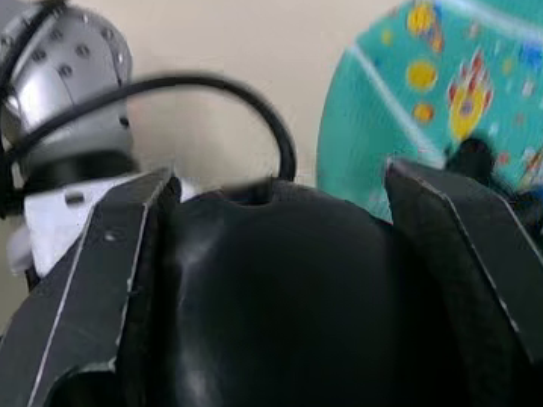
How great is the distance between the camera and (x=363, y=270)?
7.7 centimetres

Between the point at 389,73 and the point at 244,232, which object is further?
the point at 389,73

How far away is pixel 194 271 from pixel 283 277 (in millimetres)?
11

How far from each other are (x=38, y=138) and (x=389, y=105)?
0.15 meters

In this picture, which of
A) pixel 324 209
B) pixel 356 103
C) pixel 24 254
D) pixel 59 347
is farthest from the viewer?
pixel 356 103

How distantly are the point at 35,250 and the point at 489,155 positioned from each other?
0.17 m

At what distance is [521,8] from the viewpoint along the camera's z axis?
228mm

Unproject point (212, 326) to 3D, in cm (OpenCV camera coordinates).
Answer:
(-0.7, 1.4, 7.0)

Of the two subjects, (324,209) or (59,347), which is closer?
(59,347)

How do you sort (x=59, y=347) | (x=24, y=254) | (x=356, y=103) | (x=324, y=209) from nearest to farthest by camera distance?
(x=59, y=347), (x=324, y=209), (x=24, y=254), (x=356, y=103)

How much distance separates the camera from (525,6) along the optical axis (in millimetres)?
227

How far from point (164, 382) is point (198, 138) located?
0.27 m

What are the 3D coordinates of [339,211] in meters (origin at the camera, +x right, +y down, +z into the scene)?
(0.010, 0.001, 0.086)

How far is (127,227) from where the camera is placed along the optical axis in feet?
0.25

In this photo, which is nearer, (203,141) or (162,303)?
(162,303)

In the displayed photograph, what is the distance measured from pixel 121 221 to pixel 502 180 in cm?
17.8

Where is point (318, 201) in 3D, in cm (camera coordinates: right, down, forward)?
(0.7, 0.0, 8.7)

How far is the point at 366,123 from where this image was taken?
260 millimetres

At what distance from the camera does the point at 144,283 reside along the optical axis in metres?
0.07

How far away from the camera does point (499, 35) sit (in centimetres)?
23.2

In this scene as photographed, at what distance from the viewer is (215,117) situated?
34.2 centimetres

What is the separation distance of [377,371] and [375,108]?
0.20 meters

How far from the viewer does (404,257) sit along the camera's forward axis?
82mm
